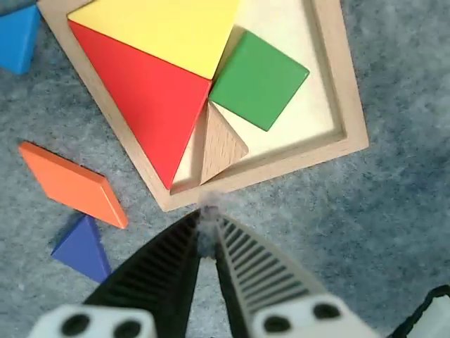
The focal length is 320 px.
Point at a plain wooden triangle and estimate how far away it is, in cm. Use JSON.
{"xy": [226, 148], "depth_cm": 17.1}
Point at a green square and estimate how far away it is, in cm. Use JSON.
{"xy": [260, 79], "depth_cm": 14.9}
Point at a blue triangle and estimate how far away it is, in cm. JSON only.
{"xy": [80, 250], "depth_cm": 21.5}
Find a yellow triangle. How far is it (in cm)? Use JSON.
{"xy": [185, 33], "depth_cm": 14.2}
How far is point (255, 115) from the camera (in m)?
0.159
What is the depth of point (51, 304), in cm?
26.0
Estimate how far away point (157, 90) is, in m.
0.155
